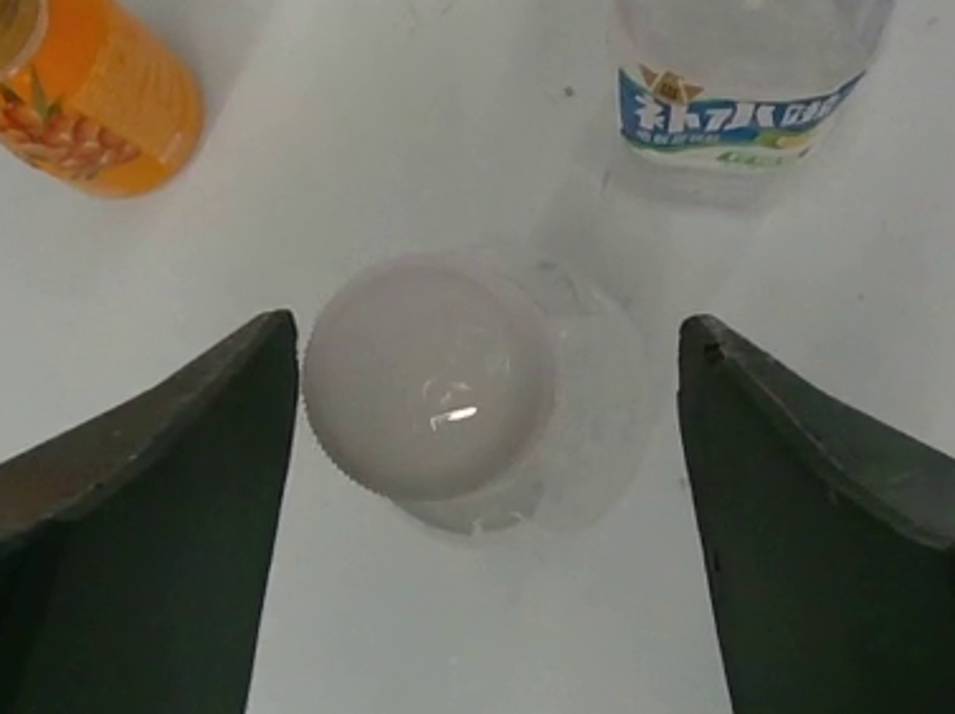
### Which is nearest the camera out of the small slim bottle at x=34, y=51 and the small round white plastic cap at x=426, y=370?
small round white plastic cap

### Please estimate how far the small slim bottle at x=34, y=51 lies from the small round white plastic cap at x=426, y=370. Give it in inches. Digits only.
8.5

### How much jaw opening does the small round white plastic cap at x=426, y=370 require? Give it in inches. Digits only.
1.3

